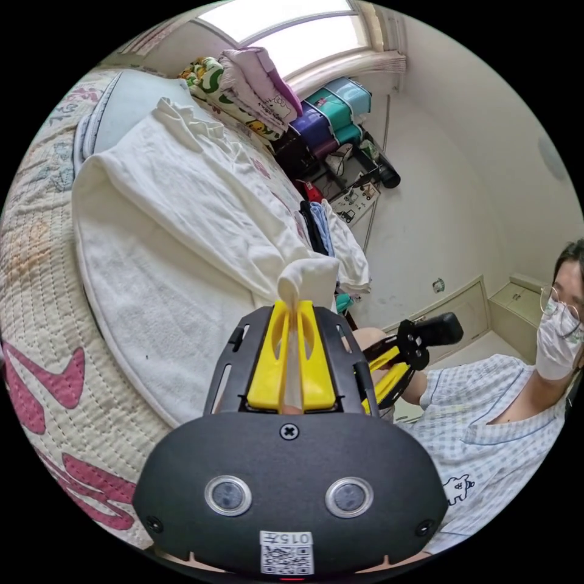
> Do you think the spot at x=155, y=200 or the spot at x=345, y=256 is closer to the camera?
the spot at x=155, y=200
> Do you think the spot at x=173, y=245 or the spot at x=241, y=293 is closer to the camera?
the spot at x=173, y=245
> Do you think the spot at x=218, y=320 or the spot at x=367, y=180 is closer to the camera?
the spot at x=218, y=320
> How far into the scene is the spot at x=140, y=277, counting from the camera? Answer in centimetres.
14.8 centimetres
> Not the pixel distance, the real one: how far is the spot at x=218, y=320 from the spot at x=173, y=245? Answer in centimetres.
12.6 centimetres
